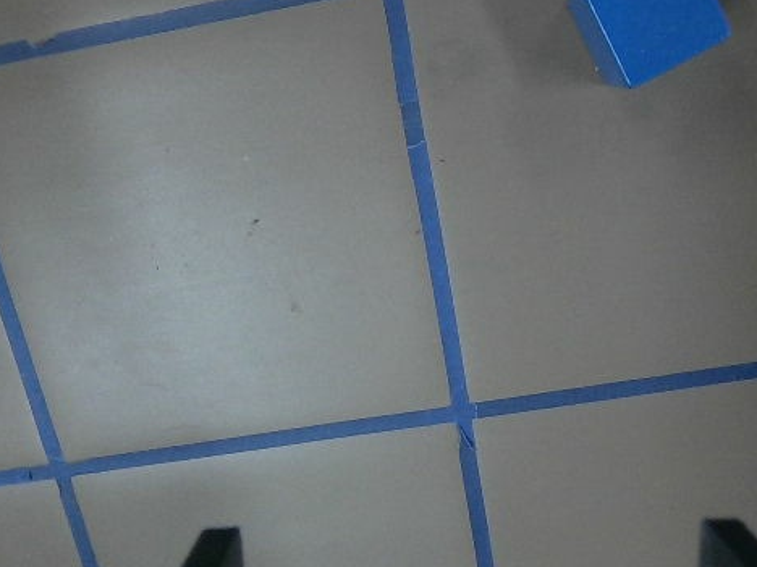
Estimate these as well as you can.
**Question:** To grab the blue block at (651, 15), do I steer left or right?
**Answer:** right

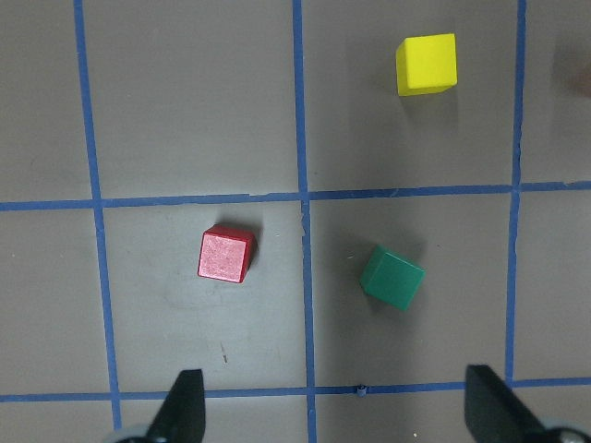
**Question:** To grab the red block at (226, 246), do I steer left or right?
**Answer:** left

